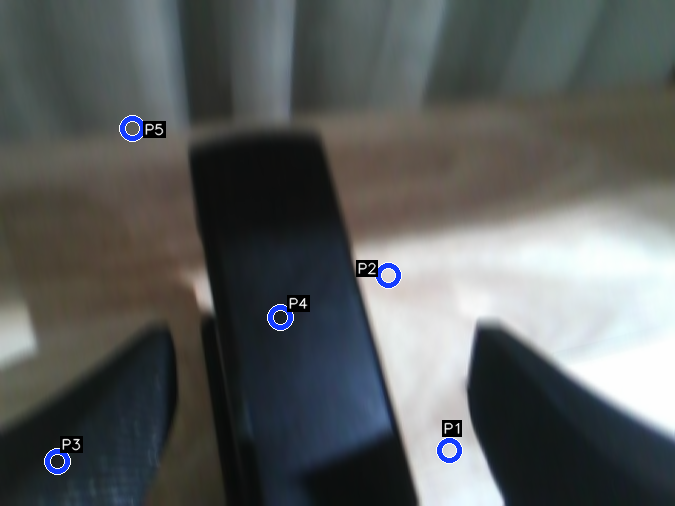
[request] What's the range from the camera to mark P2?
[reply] 8.9 inches.
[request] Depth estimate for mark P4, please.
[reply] 5.1 inches.
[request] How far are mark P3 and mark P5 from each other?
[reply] 10.8 inches.
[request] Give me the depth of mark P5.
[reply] 12.4 inches.
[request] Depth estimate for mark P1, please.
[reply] 7.1 inches.
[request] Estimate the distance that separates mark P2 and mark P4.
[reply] 4.1 inches.
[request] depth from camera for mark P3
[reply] 2.6 inches.
